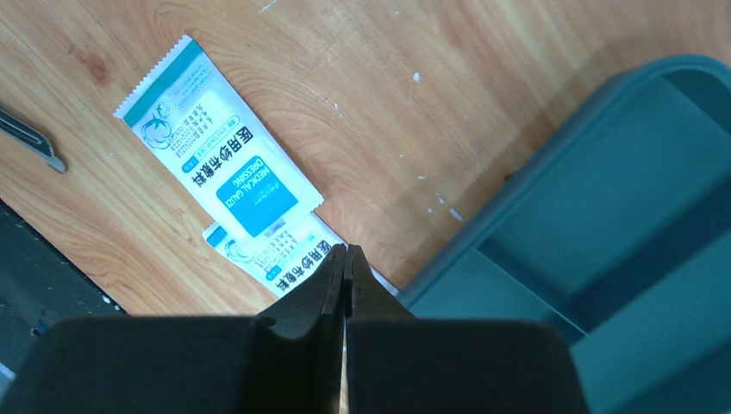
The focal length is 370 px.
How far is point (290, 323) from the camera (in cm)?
7.2
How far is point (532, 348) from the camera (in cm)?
3.2
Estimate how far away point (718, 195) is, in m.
0.165
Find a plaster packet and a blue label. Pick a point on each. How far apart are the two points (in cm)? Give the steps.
Plaster packet: pixel (186, 112), depth ~ 18.5 cm
Blue label: pixel (254, 196), depth ~ 19.2 cm
Difference in the image plane ~ 5.3 cm
Depth difference = 19.2 - 18.5 = 0.7 cm
Total distance = sqrt(difference in the image plane**2 + depth difference**2) = sqrt(5.3**2 + 0.7**2) = 5.3 cm
